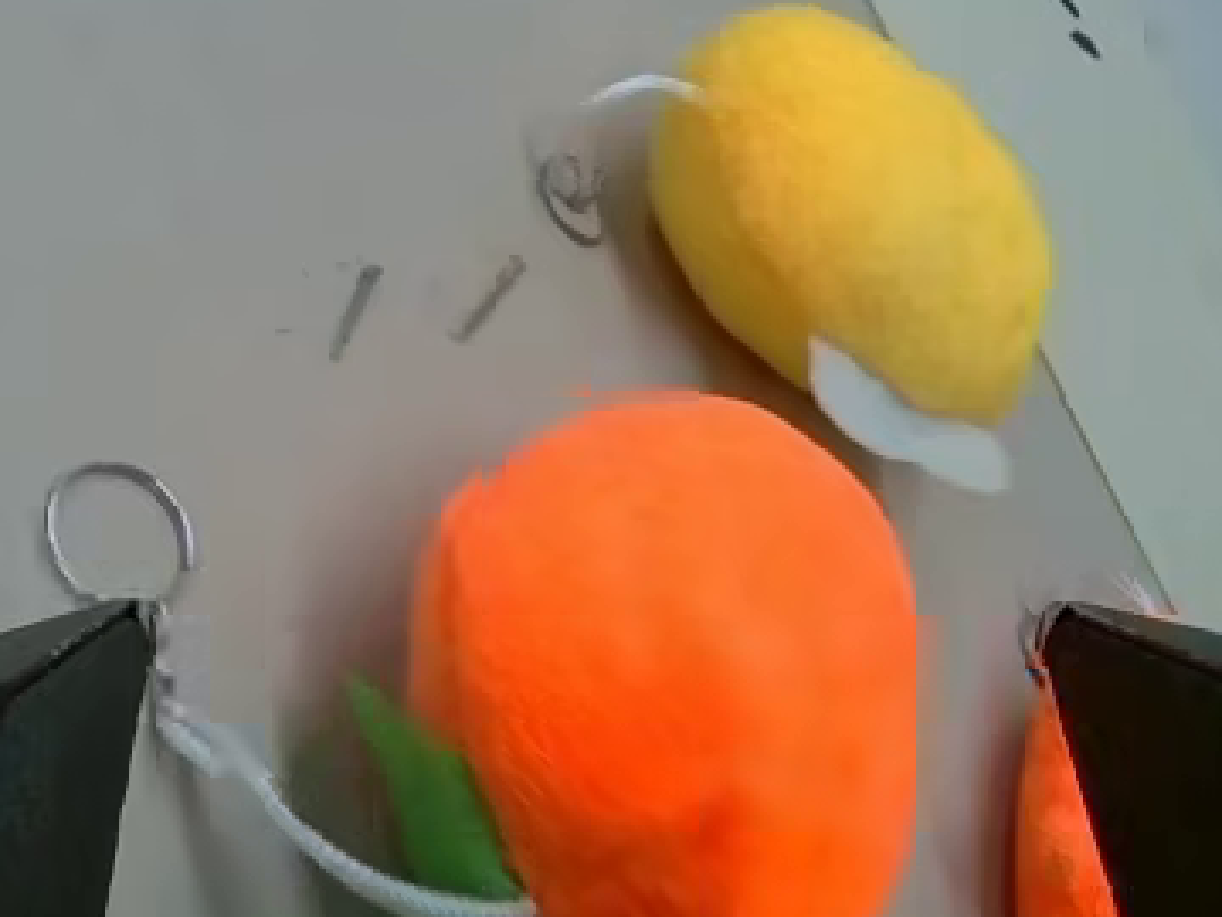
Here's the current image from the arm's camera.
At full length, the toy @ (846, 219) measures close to 3.4 inches.
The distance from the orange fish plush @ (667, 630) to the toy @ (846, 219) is 4.4 inches.
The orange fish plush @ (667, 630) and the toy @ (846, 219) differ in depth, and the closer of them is the orange fish plush.
